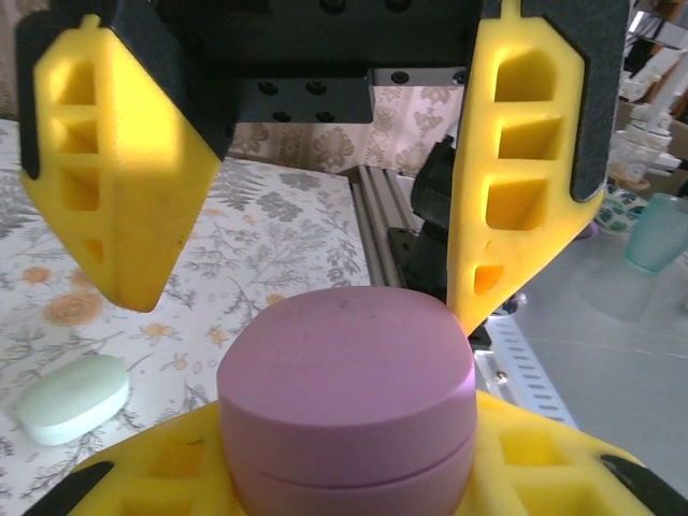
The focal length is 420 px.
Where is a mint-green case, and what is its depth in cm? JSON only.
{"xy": [73, 397], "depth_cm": 24.4}
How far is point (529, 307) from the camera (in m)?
0.472
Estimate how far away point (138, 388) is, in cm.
28.6
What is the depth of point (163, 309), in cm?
35.0
